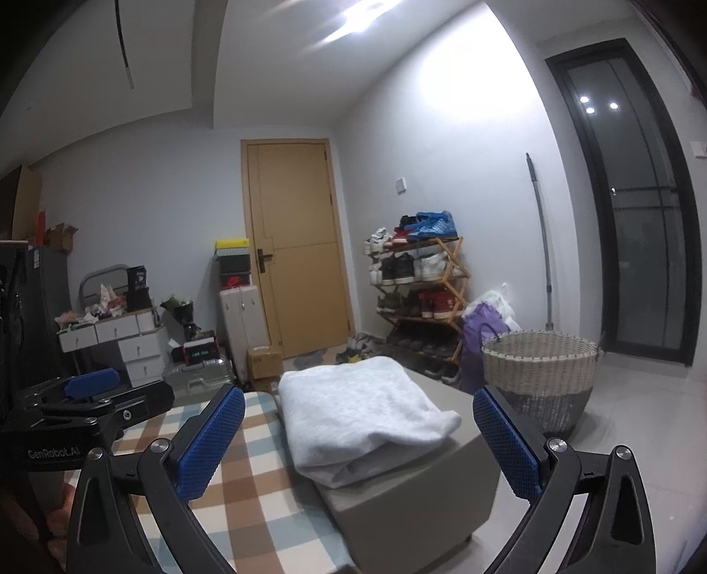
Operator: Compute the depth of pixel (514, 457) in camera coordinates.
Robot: 0.07 m.
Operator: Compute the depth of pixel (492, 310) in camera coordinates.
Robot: 1.03 m.
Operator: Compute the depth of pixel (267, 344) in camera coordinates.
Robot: 1.72 m.
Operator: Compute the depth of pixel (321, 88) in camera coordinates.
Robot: 1.64 m.
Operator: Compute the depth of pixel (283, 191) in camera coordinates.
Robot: 2.16 m.
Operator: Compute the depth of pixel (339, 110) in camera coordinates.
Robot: 2.01 m.
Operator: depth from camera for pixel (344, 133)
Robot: 2.17 m.
